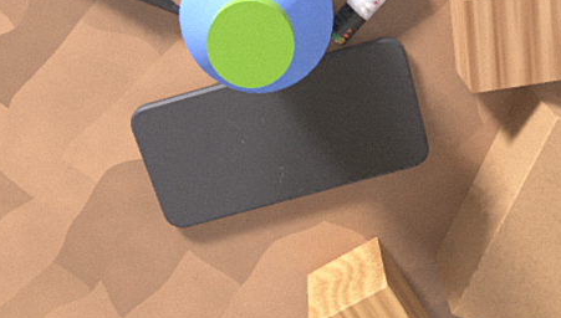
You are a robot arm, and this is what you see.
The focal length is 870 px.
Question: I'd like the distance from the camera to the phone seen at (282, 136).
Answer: 47.1 centimetres

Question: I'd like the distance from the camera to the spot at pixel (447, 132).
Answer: 47.7 centimetres

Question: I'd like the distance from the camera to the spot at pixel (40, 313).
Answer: 52.0 centimetres

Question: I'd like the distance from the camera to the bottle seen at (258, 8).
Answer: 29.3 centimetres

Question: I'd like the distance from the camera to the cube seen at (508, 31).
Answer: 41.3 centimetres

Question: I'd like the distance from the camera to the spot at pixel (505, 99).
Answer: 47.0 centimetres

